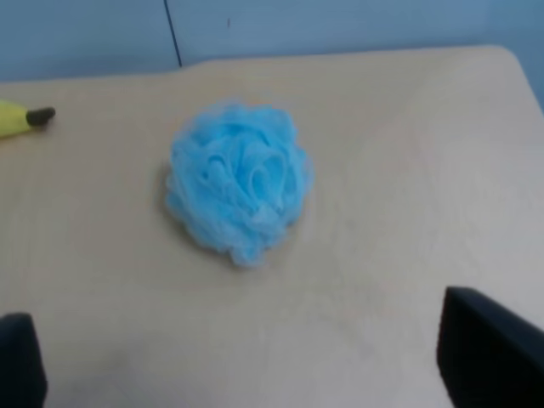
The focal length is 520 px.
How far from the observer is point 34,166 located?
22.39 inches

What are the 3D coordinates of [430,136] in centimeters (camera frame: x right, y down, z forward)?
(16.6, -8.5, 56.7)

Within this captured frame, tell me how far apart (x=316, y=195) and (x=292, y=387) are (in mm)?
194

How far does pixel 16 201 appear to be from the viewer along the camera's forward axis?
0.542 meters

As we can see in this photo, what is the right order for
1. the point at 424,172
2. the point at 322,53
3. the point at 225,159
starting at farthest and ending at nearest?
the point at 322,53, the point at 424,172, the point at 225,159

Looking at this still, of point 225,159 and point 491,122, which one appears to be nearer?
point 225,159

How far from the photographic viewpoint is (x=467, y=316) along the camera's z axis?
0.364ft

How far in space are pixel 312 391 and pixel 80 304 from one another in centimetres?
21.9

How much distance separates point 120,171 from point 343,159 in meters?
0.239

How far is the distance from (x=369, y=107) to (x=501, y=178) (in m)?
0.163

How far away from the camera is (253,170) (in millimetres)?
425

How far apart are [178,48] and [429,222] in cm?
36.9

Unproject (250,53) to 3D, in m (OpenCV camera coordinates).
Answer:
(-0.033, -0.202, 0.658)

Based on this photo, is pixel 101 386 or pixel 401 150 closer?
pixel 101 386

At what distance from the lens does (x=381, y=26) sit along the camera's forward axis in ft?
2.085

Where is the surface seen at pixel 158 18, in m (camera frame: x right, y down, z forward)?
(-0.138, -0.230, 0.613)

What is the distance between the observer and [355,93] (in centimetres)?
61.2

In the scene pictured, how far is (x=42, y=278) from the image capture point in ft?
1.600

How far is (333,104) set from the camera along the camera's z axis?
60.3cm

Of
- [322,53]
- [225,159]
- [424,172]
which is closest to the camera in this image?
[225,159]

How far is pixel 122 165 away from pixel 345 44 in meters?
0.310

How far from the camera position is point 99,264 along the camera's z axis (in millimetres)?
493
